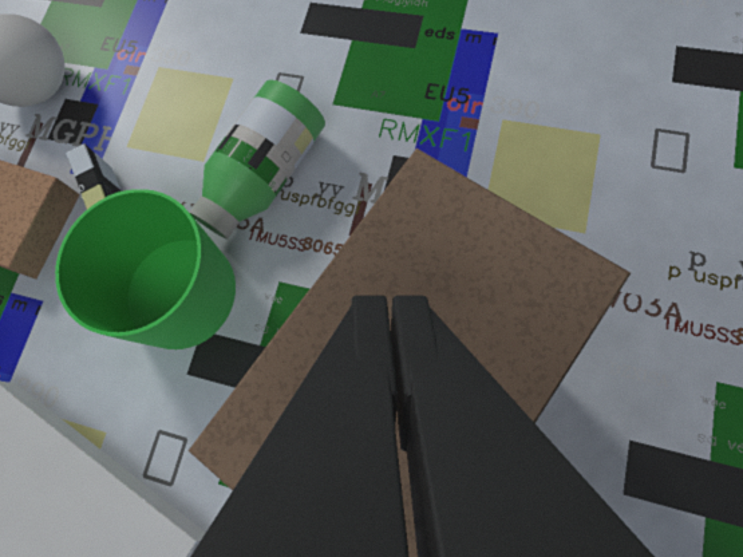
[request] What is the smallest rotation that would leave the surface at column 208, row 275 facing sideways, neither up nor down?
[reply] about 3 deg
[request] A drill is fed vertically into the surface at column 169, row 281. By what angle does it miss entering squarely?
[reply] about 0 deg
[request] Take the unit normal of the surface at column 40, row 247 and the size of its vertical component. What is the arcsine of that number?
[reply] about 0 deg
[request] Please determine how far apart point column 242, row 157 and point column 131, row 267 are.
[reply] about 11.2 centimeters
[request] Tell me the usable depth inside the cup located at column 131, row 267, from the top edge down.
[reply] about 7.4 centimeters
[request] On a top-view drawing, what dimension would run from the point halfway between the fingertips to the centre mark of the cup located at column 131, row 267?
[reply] about 17.1 centimeters
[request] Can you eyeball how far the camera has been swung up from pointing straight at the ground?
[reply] about 16 deg
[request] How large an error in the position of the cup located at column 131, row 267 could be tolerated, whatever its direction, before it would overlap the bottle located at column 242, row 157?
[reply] about 0.5 centimeters
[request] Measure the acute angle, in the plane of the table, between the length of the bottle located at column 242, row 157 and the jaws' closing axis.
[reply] about 58 deg
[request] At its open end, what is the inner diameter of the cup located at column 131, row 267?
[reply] about 8.2 centimeters
